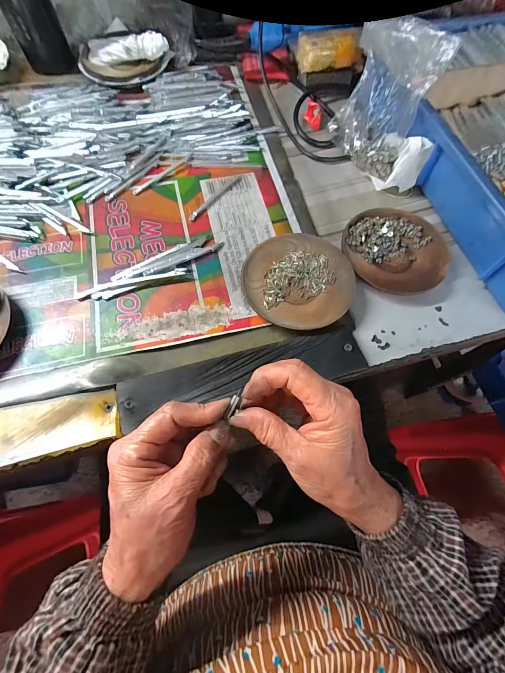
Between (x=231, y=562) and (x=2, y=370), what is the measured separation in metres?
0.298

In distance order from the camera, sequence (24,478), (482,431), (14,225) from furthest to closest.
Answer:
(24,478) > (482,431) > (14,225)

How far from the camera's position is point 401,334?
1.062 ft

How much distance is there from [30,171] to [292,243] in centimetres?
32.3

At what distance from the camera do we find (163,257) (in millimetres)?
346

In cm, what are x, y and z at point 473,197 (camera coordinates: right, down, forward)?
(23.0, -14.5, 32.7)

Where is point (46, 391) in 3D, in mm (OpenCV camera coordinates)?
(-185, 49, 282)

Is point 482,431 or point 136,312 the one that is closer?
point 136,312

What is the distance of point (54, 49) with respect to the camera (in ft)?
1.499

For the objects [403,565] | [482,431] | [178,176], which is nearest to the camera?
[403,565]

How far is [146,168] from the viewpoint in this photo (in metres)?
0.399

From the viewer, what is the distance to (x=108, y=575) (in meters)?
0.188

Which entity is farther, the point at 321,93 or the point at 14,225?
the point at 321,93

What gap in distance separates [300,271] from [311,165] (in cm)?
18.8

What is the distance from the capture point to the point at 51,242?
353 millimetres

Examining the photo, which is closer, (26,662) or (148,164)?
(26,662)

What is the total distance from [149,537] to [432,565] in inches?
7.49

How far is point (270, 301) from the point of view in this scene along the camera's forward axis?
32.0cm

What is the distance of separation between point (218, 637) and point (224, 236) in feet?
1.220

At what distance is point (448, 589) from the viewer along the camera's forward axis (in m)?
0.211

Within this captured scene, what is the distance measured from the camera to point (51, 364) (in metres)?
0.293

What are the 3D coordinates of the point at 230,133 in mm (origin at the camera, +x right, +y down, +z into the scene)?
(-29, -272, 420)

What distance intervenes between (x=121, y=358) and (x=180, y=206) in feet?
0.666
